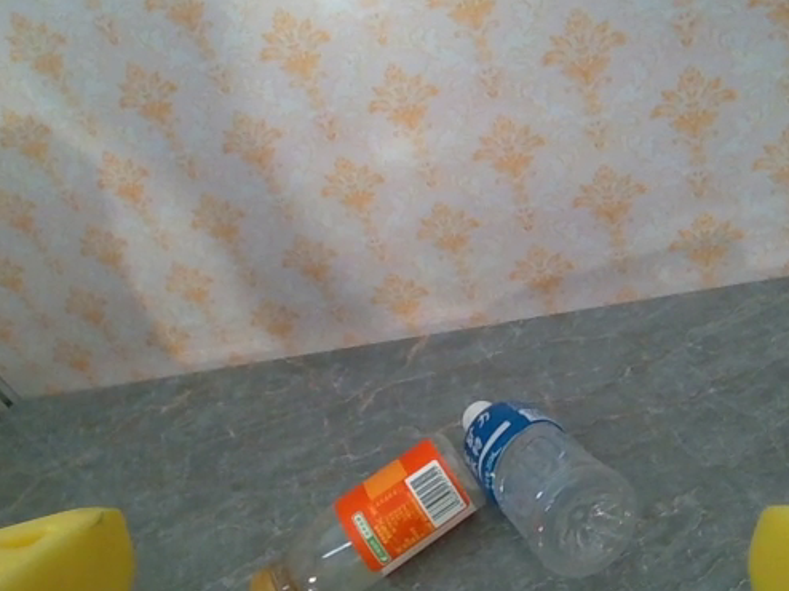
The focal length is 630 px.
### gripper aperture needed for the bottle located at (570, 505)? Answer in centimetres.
approx. 6.1cm

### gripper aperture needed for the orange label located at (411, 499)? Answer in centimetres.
approx. 7.5cm

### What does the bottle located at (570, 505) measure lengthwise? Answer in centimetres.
approx. 12.7cm

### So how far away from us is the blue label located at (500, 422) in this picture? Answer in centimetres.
approx. 41.0cm

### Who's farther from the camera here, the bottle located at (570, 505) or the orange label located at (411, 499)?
the orange label

